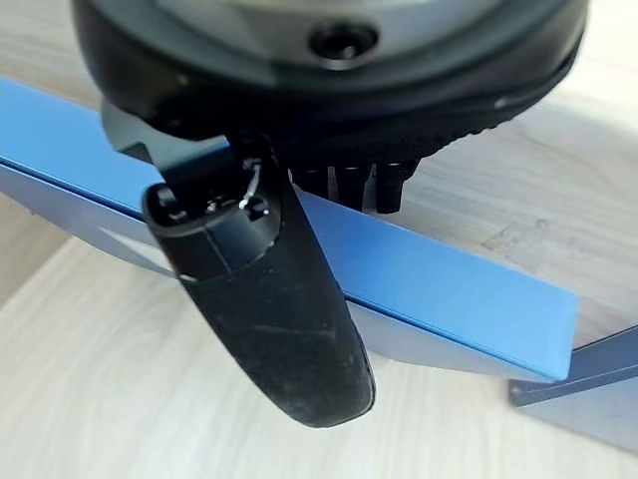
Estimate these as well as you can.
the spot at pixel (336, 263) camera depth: 9 centimetres.
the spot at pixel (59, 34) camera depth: 14 centimetres.
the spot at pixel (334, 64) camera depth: 4 centimetres.
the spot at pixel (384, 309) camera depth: 9 centimetres.
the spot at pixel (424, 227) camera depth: 16 centimetres.
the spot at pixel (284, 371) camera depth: 7 centimetres.
